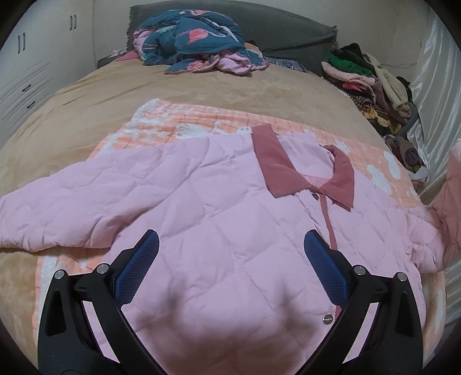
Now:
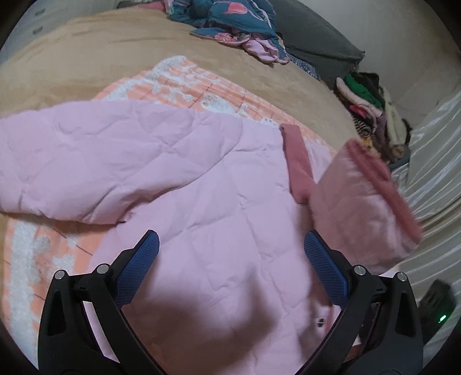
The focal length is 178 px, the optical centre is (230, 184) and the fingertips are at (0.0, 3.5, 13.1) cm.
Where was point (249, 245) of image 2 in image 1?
[219, 247]
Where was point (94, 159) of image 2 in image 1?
[87, 202]
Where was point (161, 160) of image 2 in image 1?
[134, 192]
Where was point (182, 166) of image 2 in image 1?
[150, 191]
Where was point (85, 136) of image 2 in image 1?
[81, 187]
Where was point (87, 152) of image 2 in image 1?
[83, 198]
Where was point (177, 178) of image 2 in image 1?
[146, 202]
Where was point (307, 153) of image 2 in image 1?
[281, 146]
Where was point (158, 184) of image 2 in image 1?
[130, 209]
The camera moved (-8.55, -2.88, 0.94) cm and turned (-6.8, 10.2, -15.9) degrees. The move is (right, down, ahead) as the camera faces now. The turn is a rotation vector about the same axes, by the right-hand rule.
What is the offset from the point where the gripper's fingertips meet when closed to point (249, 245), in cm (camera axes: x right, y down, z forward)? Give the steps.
Same point in image 1: (219, 247)
Lens distortion: small
Corrected for the turn = (219, 247) rotated by (6.8, -10.2, 15.9) degrees = (174, 216)
Parallax in x = 174 - 249 = -75 px
Pixels from centre = 174 - 230 = -56 px
Depth = (focal length * move right - pixels from centre * move ahead) / parallax = (178 * (-8.55) - (-56) * 0.94) / (-75) = (-1521.9 - (-52.64)) / (-75) = -1469.26 / (-75) = 19.6 cm
Right of the camera: about 2.2 cm
Down from the camera: about 7.1 cm
From the fingertips = (right, down, depth) - fingertips = (2.2, 7.1, 19.6) - (0.0, 3.5, 13.1) = (2.2, 3.6, 6.5) cm
Between the fingers? no
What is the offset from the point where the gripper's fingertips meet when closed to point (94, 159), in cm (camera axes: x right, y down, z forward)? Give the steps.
Same point in image 1: (87, 202)
Lens distortion: too large to triangulate
Depth: about 13.0 cm
Right of the camera: about -12.8 cm
Down from the camera: about -2.3 cm
From the fingertips = (right, down, depth) - fingertips = (-12.8, -2.3, 13.0) - (0.0, 3.5, 13.1) = (-12.8, -5.8, -0.1) cm
Between the fingers? no
